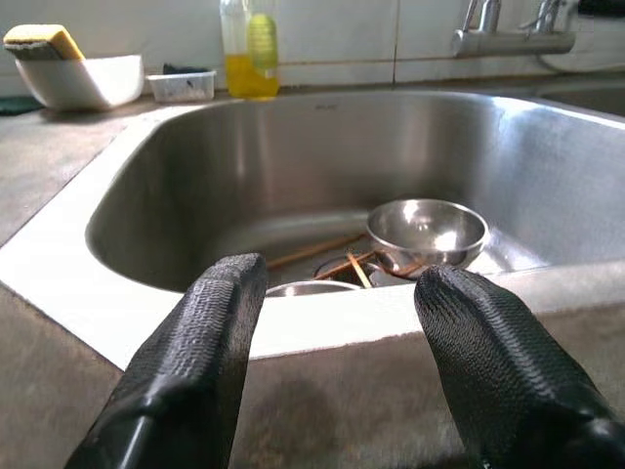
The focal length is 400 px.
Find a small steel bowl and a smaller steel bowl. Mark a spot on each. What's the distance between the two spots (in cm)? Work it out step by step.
Small steel bowl: at (417, 234), depth ≈ 53.2 cm
Smaller steel bowl: at (309, 287), depth ≈ 44.5 cm
Gap in the image plane ≈ 15.5 cm
Depth gap = 53.2 - 44.5 = 8.7 cm
Total distance = sqrt(gap in the image plane^2 + depth gap^2) = sqrt(15.5^2 + 8.7^2) = 17.8 cm
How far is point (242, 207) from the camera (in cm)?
54.9
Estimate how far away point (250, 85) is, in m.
0.520
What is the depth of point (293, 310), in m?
0.130
